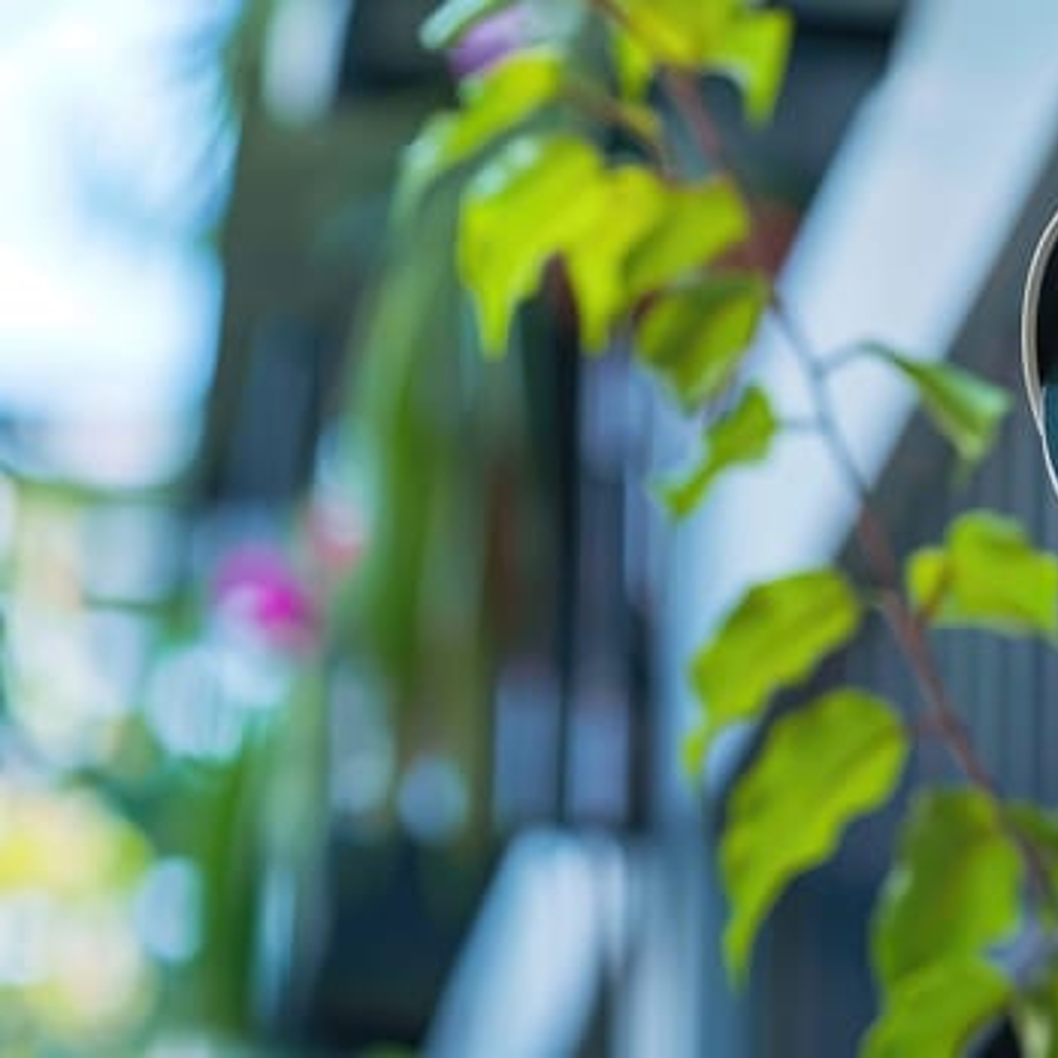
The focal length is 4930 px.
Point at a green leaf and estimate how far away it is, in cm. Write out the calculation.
Position in the image: (802, 802)
Edge pixels: (720, 947), (875, 696)
Apparent span = √((875 - 720)² + (947 - 696)²) = 295 px
Actual span ≈ 6.3 cm
Distance from the camera = focal length · actual span / apparent span = 4930 · 6.3 / 295 = 105.3 cm
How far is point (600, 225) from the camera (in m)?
1.080
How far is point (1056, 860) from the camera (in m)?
1.061
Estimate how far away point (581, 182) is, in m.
1.065
